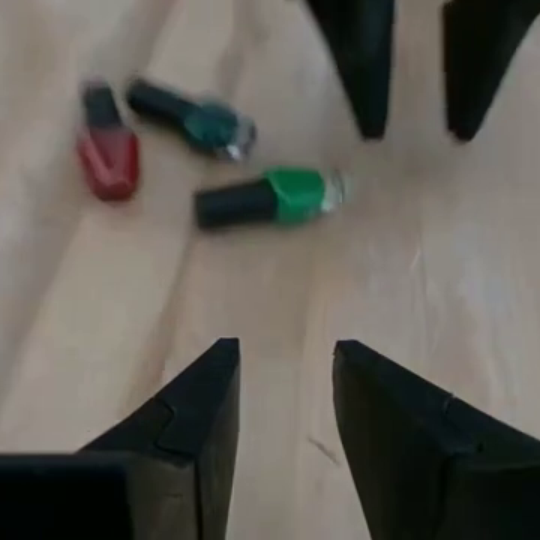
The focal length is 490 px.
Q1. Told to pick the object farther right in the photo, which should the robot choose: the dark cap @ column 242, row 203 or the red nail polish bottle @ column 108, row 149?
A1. The dark cap

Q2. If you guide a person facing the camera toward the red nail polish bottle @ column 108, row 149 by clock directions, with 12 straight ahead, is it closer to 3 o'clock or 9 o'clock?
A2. 3 o'clock

